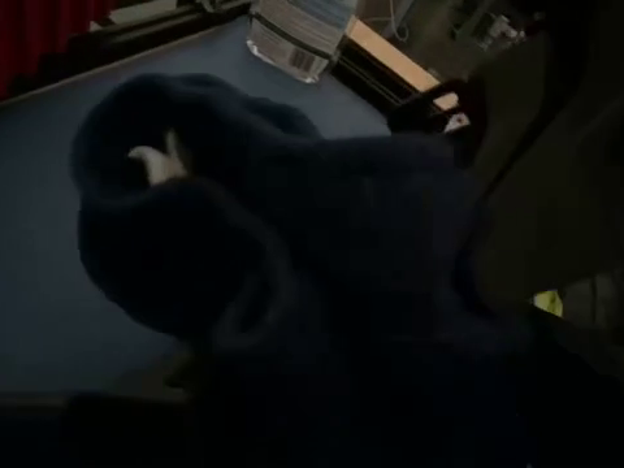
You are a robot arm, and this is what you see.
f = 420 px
Q: Point to the garment, then give the depth in millimetres. If something is missing from the image, reply "null".
A: (x=324, y=260), 84 mm
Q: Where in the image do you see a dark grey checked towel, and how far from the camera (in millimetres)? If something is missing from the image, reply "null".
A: null
